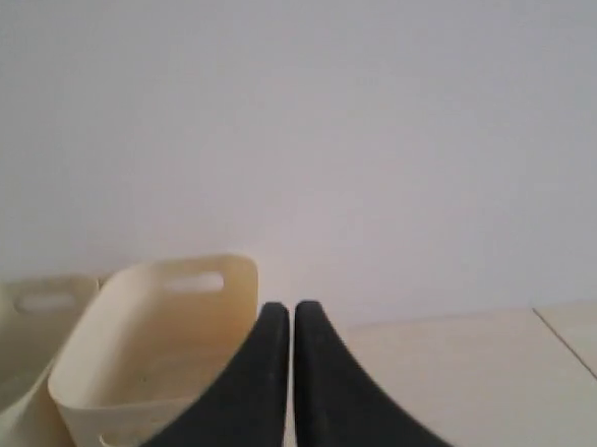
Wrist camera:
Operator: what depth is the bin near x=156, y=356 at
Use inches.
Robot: About 25.4 inches
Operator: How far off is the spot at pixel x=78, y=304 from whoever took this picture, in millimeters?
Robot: About 622 millimeters
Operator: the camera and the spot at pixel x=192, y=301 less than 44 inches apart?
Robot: Yes
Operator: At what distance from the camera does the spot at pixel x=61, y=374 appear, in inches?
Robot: About 17.7 inches
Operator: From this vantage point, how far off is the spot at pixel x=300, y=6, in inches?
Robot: About 19.3 inches
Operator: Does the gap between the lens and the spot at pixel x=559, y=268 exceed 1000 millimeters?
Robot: No
